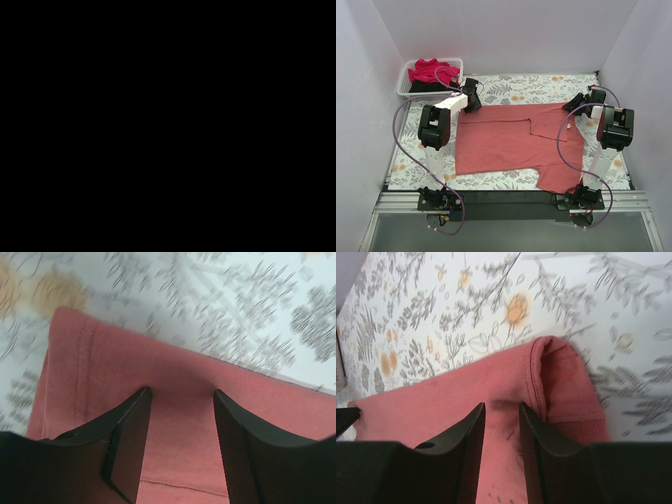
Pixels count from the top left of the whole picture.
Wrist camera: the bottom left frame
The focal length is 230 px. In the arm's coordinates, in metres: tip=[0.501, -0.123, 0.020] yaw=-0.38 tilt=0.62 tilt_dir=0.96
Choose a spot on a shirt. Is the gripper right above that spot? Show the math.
Shirt: at (175, 457)
Going straight down, the gripper lands at: (179, 391)
Error right in the picture ≈ -0.003 m
Error up in the picture ≈ -0.053 m
Picture right, in the arm's axes = (cos(yaw), sin(yaw)) = (cos(-0.38), sin(-0.38)) = (0.929, -0.371)
Picture up, in the arm's axes = (-sin(yaw), cos(yaw)) = (0.371, 0.929)
Move = error right × picture right + error up × picture up = -0.003 × (0.929, -0.371) + (-0.053) × (0.371, 0.929) = (-0.022, -0.048) m
New position = tip + move = (0.501, -0.123) + (-0.022, -0.048) = (0.479, -0.171) m
Length of the move = √((-0.022)² + (-0.048)²) = 0.053 m
Lined up (within 0.02 m)? 0.053 ≥ 0.02, so no
